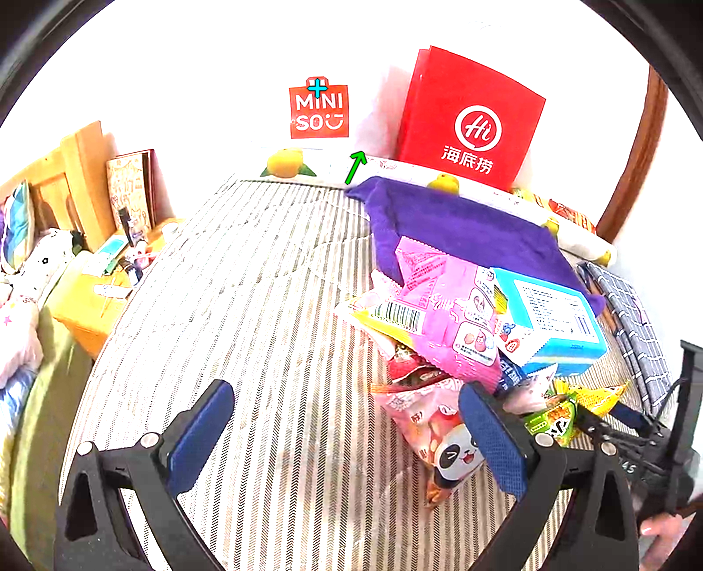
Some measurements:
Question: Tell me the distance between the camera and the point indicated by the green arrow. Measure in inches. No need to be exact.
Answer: Approximately 15 in.

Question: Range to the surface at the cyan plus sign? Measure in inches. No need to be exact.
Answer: Approximately 11 in.

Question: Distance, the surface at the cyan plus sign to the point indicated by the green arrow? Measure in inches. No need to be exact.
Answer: Approximately 5 in.

